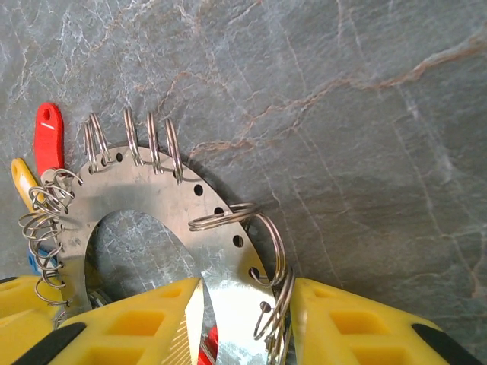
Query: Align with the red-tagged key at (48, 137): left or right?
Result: Easy: left.
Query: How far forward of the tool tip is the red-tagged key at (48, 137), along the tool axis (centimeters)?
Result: The red-tagged key at (48, 137) is 8.3 centimeters ahead.
